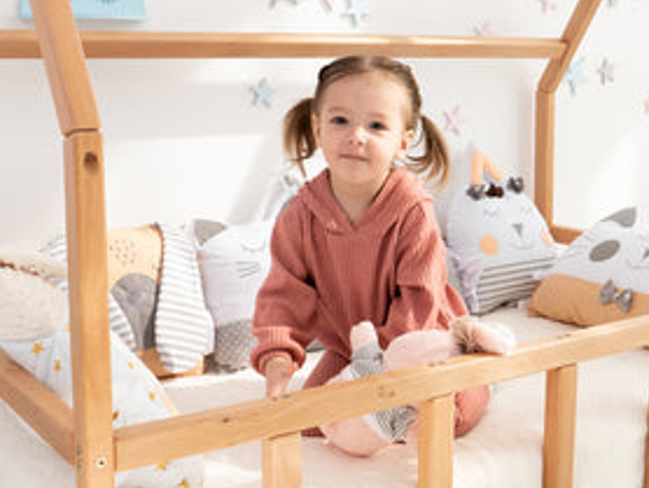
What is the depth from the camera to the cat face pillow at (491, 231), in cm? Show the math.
Edge pixels: (463, 155), (535, 287)
Actual size across the line of sight ~ 32.4 cm
Size in pixels = sqrt((535 - 463)**2 + (287 - 155)**2) = 150 px
Focal length ~ 1010 px
Depth = focal length * actual size / size in pixels = 1010 * 32.4 / 150 = 218.2 cm
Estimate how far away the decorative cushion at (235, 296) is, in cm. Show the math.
Edge pixels: (235, 225), (228, 371)
Actual size across the line of sight ~ 26.5 cm
Size in pixels = sqrt((235 - 228)**2 + (371 - 225)**2) = 146 px
Depth = focal length * actual size / size in pixels = 1010 * 26.5 / 146 = 183.3 cm
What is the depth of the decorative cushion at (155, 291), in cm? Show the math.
Edge pixels: (152, 223), (173, 377)
Actual size across the line of sight ~ 26.7 cm
Size in pixels = sqrt((173 - 152)**2 + (377 - 223)**2) = 155 px
Depth = focal length * actual size / size in pixels = 1010 * 26.7 / 155 = 174.0 cm
